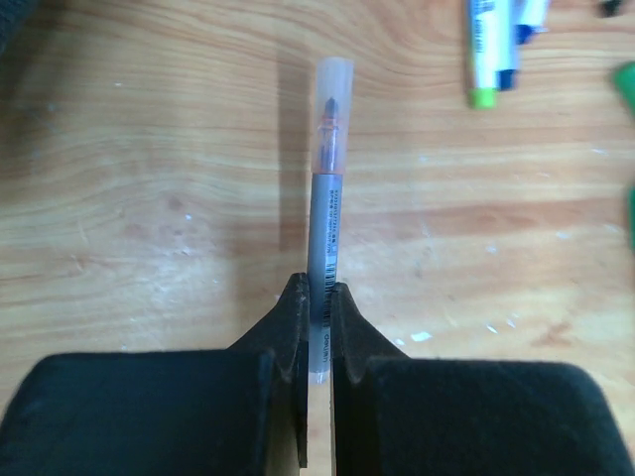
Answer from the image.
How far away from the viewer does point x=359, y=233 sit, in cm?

In camera coordinates, point x=359, y=233 has a depth of 17 centimetres.

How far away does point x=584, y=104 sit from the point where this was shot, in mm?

Point x=584, y=104 is at a depth of 188 millimetres.

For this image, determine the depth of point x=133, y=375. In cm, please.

The depth of point x=133, y=375 is 3 centimetres.

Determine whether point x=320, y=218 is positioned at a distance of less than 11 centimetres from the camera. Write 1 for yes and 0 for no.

0

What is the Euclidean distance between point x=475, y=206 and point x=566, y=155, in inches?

The direct distance between point x=475, y=206 and point x=566, y=155 works out to 2 inches.

